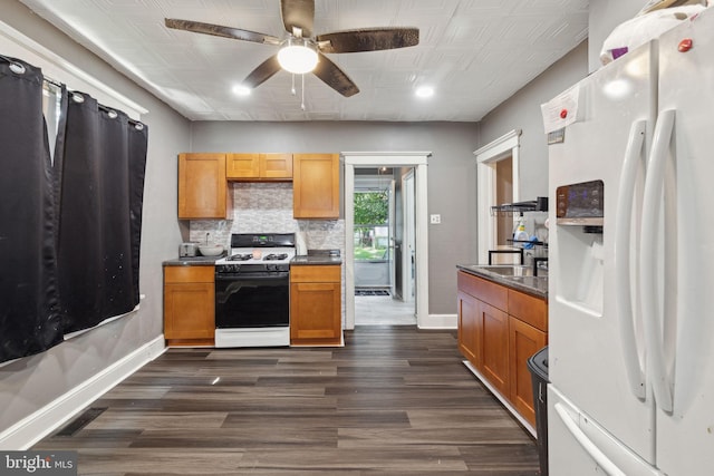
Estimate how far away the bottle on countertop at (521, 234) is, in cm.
294.9
